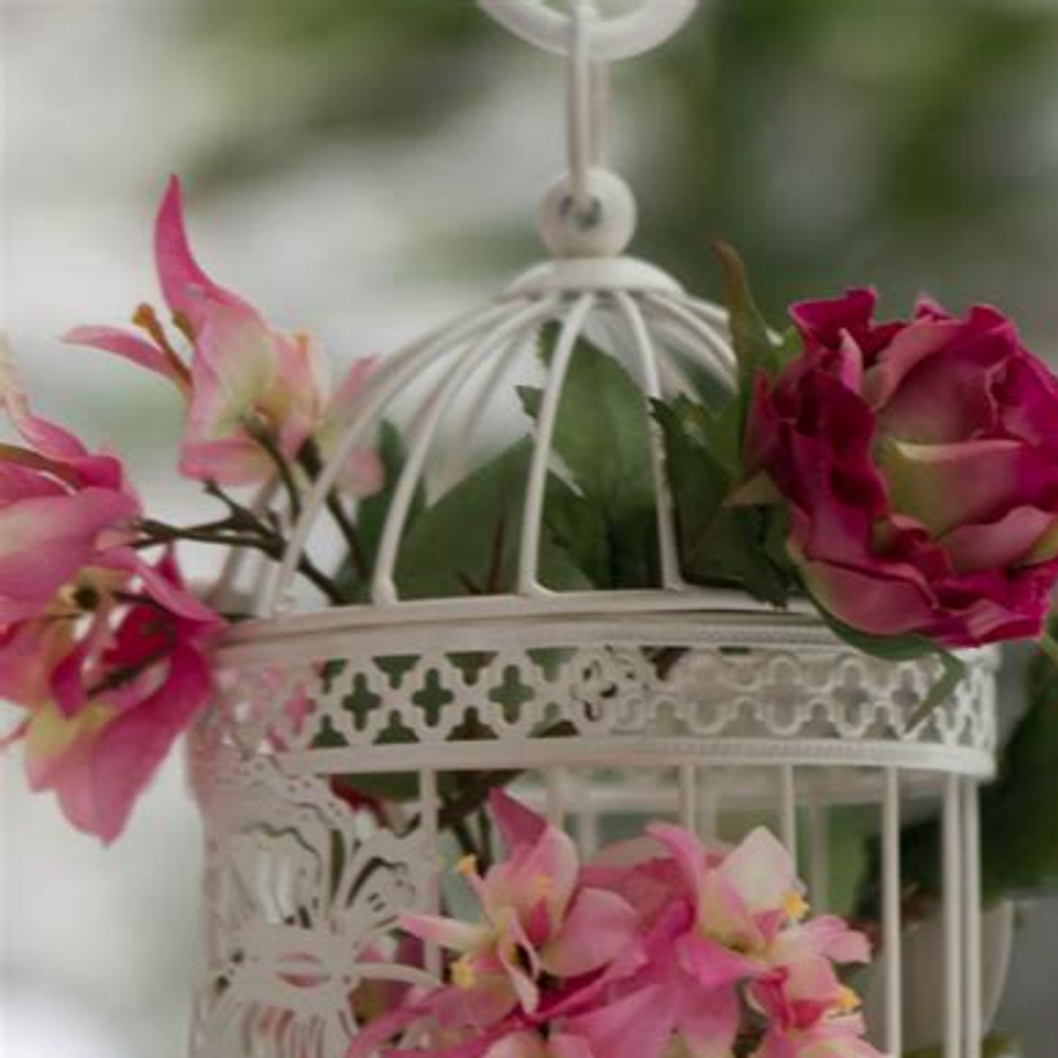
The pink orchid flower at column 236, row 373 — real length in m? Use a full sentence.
The length of the pink orchid flower at column 236, row 373 is about 0.065 metres.
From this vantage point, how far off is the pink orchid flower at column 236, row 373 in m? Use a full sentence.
From where the picture was taken, the pink orchid flower at column 236, row 373 is about 0.661 metres away.
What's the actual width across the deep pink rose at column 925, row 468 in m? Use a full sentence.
A grasp on the deep pink rose at column 925, row 468 requires a jaw opening of about 0.069 metres.
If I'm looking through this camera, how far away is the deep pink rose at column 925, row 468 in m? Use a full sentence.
The deep pink rose at column 925, row 468 lies at roughly 0.601 metres from the camera.
